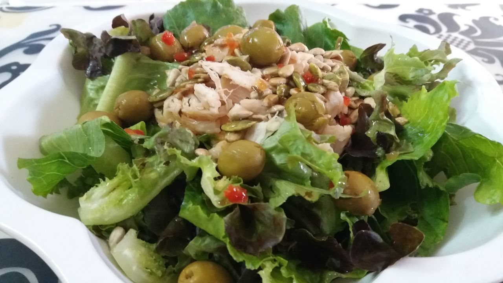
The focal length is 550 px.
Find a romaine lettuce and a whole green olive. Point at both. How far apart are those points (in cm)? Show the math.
Romaine lettuce: at (77, 153), depth ≈ 25.2 cm
Whole green olive: at (242, 159), depth ≈ 24.0 cm
Difference in the image plane ≈ 7.5 cm
Depth difference = 25.2 - 24.0 = 1.2 cm
Straight-line distance = sqrt(difference in the image plane^2 + depth difference^2) = sqrt(7.5^2 + 1.2^2) = 7.6 cm
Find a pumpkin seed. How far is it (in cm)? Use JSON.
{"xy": [237, 125], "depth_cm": 26.4}
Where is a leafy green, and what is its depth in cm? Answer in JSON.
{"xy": [131, 187], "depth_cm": 24.9}
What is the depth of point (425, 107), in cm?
27.5
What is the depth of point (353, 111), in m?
0.289
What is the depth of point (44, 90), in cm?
30.0
